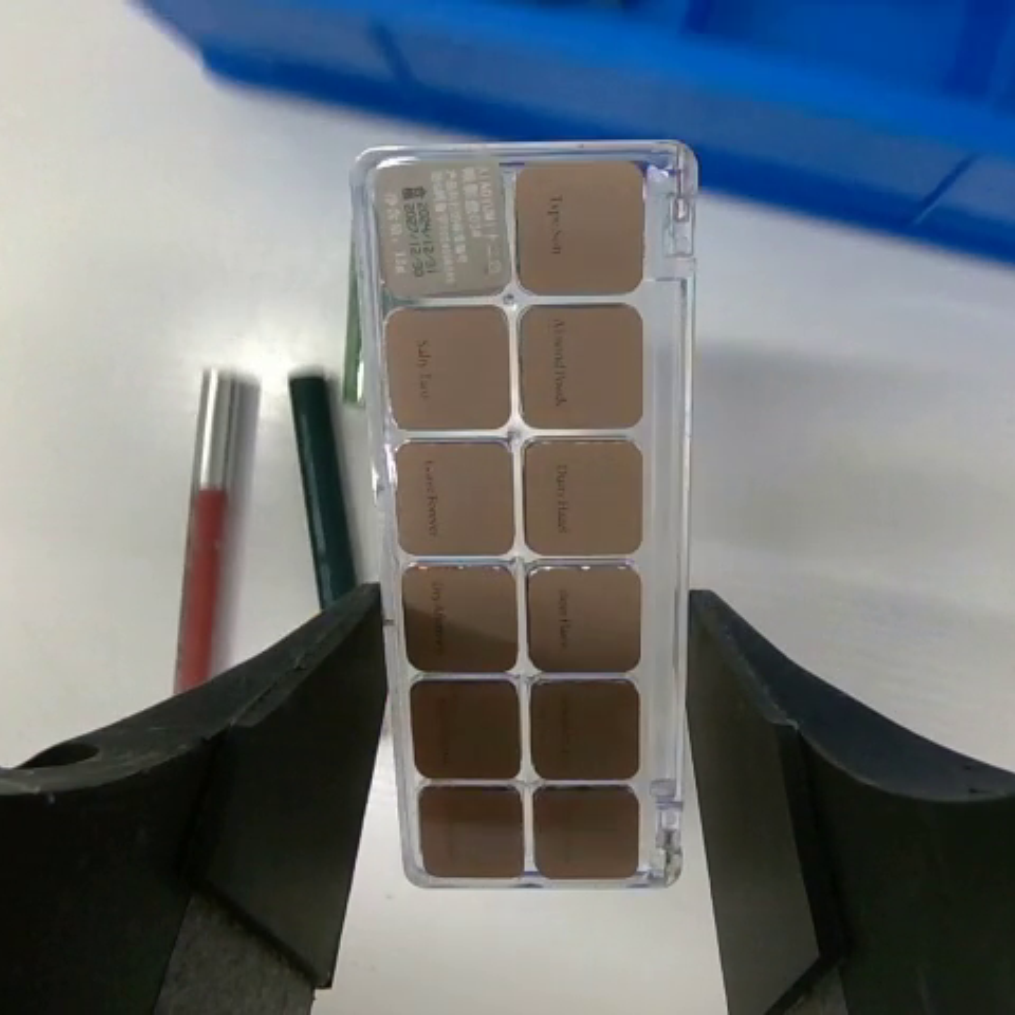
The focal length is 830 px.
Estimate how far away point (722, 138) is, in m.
0.232
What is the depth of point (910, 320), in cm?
26.6
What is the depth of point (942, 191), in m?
0.225
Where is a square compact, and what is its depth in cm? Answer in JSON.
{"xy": [529, 269], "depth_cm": 12.3}
